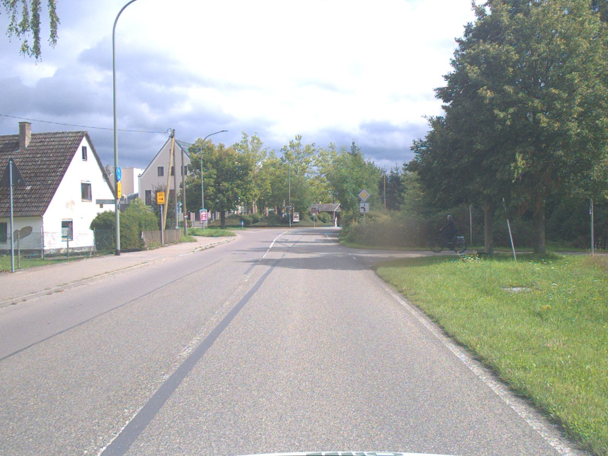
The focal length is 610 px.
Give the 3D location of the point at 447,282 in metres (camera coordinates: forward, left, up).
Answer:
(14.21, -3.35, -1.20)

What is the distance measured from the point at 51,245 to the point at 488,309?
32220 millimetres

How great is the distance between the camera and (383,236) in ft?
119

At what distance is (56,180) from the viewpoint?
3782 centimetres

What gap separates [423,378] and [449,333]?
2.61m

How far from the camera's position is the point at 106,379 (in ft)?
20.2

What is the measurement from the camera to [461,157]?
23.0 meters

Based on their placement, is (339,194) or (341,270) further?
(339,194)

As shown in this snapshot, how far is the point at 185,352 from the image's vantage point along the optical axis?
7.39 metres

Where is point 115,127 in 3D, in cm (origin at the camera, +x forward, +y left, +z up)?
(2573, 783, 397)

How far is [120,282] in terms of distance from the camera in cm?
1580

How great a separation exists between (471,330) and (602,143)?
13.9m

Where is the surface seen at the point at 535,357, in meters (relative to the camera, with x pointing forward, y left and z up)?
(6.64, -2.53, -1.34)

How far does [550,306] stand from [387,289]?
4.72 meters

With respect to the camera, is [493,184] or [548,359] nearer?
[548,359]

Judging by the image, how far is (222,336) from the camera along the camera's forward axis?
27.6ft

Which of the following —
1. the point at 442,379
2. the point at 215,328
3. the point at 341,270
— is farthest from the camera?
the point at 341,270

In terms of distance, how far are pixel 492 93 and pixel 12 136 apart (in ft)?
110

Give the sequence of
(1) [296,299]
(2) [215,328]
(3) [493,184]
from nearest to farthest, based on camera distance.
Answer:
(2) [215,328] < (1) [296,299] < (3) [493,184]

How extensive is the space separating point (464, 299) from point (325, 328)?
3.82 m

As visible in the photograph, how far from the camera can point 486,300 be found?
37.9 feet

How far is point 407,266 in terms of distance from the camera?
19175 millimetres

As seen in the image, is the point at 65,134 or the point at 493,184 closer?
the point at 493,184
